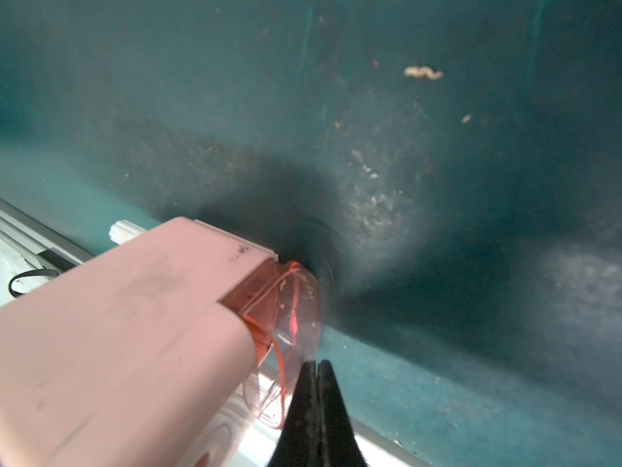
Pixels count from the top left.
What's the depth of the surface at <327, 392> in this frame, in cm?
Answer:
~7.5 cm
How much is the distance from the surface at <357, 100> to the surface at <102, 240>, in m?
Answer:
~0.196 m
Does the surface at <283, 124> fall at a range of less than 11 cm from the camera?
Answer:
Yes
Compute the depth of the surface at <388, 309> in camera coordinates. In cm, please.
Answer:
~9.1 cm
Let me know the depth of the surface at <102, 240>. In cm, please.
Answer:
~17.8 cm
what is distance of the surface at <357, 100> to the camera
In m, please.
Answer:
~0.067 m
